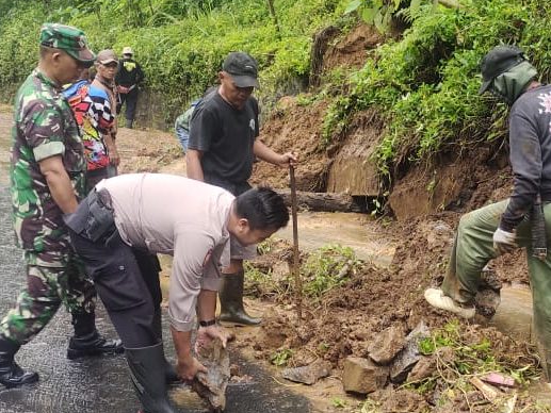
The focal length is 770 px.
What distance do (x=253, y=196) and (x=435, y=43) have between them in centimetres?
542

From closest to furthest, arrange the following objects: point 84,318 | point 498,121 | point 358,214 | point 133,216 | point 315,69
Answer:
1. point 133,216
2. point 84,318
3. point 498,121
4. point 358,214
5. point 315,69

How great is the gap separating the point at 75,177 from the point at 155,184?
89 cm

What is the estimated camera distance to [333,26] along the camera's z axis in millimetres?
10485

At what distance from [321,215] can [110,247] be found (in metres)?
4.89

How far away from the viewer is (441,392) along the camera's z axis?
4231mm

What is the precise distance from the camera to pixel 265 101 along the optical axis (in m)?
11.5

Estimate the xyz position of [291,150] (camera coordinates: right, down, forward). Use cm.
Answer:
(21, -72, 987)

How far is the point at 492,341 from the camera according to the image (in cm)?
476

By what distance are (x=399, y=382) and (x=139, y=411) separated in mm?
1467

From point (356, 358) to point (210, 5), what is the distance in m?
13.2

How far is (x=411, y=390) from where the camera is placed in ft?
14.1

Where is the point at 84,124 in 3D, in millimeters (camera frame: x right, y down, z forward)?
(-1372, -600, 5702)

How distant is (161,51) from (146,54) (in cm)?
46

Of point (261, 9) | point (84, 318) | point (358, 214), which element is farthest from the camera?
point (261, 9)

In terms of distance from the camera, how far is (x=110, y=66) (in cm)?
705

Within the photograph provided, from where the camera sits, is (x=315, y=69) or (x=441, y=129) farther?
(x=315, y=69)

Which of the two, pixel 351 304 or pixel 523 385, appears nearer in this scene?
pixel 523 385

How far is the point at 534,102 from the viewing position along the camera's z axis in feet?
13.9

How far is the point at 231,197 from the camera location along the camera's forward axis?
3.86 m

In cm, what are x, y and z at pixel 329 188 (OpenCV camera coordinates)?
(66, -21, 933)

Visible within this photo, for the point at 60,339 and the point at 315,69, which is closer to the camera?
the point at 60,339

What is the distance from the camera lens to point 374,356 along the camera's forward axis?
4498mm
